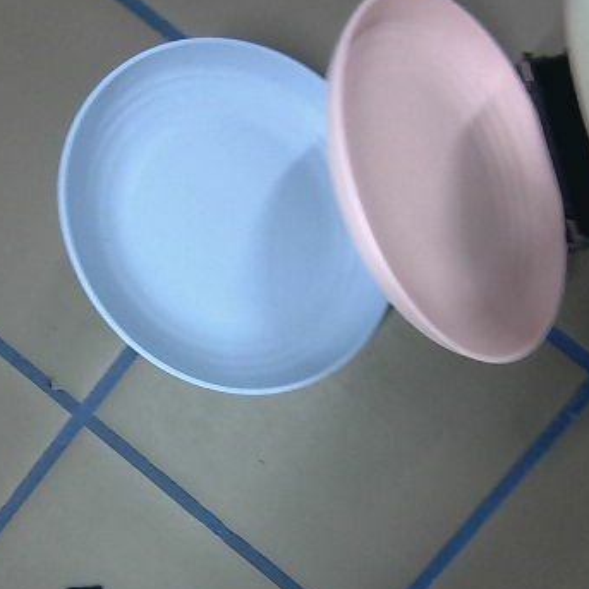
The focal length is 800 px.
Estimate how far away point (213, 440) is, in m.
0.463
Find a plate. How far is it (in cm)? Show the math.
Position in the image: (212, 249)
Edge pixels: (161, 45), (258, 392)
Size in pixels = √((258 − 161)² + (392 − 45)²) = 360 px
True size ≈ 19.0 cm
Distance from the camera = focal length × true size ÷ size in pixels = 800 × 19.0 ÷ 360 = 42.2 cm
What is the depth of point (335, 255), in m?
0.441
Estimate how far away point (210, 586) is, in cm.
47.0
